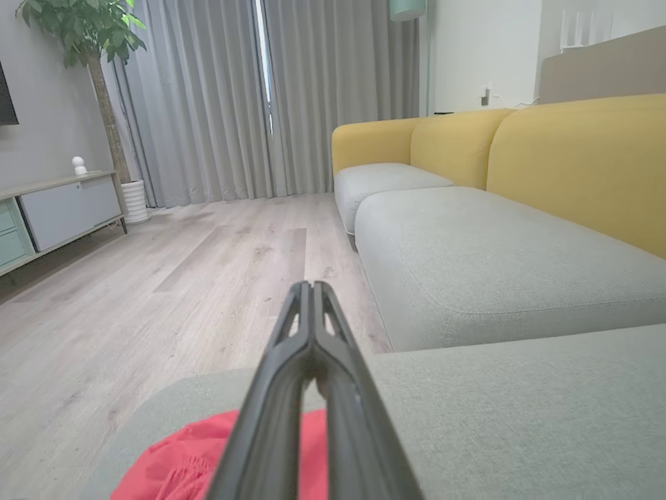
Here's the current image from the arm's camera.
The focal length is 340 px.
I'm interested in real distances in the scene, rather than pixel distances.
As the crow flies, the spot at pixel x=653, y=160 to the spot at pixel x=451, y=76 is 215 cm.
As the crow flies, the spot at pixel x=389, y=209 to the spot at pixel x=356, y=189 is 62 cm.
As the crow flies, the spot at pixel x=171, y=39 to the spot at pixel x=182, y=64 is 23 cm.
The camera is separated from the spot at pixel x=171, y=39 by 314 cm.
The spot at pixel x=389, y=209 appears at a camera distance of 126 cm.
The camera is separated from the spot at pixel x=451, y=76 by 266 cm.
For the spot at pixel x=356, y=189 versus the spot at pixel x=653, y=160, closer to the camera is the spot at pixel x=653, y=160.
